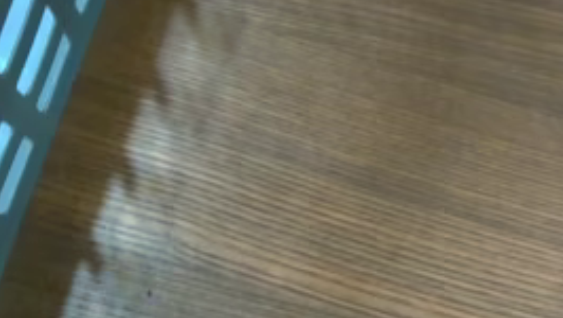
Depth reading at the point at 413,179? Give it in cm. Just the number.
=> 27.8
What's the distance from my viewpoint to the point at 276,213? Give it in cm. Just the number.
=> 27.7
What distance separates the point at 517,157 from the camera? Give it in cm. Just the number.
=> 27.9
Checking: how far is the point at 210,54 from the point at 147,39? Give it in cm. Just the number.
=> 2.7
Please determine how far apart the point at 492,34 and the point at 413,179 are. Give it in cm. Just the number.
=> 6.9
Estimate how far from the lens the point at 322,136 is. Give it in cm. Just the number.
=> 28.3
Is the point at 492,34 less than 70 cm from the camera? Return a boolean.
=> true
